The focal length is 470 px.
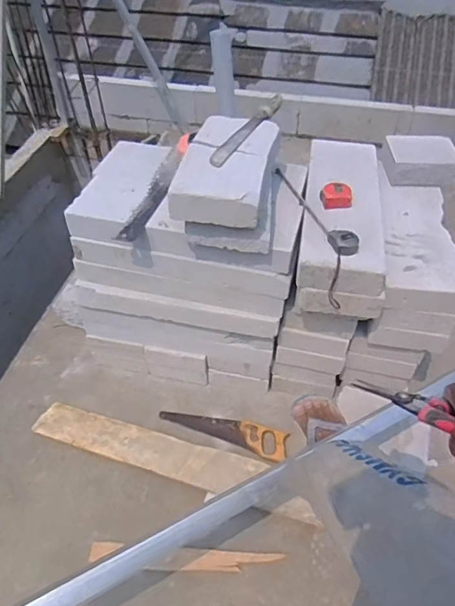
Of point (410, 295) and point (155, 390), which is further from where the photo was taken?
point (155, 390)

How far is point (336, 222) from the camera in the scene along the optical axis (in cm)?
120.3

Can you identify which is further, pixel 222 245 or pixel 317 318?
pixel 317 318

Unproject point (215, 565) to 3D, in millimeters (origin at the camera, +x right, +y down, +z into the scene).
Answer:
(-31, 675, 1212)

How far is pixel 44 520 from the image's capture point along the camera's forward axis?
129.7 centimetres

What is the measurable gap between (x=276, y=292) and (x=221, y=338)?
0.29 metres

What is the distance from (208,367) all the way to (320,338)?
1.283 feet

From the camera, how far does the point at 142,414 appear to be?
157.2 centimetres

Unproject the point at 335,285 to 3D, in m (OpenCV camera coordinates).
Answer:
(0.259, -0.041, 1.132)

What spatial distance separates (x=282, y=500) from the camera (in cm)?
126.3

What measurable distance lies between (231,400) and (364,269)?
68.0cm

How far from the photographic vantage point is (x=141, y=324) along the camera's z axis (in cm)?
147.5

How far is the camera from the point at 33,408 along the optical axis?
1.56m

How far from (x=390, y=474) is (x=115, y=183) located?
107.2 cm

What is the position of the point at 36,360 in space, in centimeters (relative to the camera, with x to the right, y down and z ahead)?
(-68.6, 20.8, 169.2)

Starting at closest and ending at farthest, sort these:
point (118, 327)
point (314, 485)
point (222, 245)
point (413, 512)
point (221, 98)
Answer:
point (413, 512), point (314, 485), point (222, 245), point (118, 327), point (221, 98)

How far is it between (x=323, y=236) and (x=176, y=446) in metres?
0.74

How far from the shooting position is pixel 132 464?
54.05 inches

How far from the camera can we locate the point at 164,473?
4.428 ft

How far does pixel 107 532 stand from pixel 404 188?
1.33m

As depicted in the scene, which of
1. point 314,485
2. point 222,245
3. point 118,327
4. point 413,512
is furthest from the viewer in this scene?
point 118,327

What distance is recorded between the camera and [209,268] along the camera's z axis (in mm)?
1246

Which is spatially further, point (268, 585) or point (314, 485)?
point (268, 585)
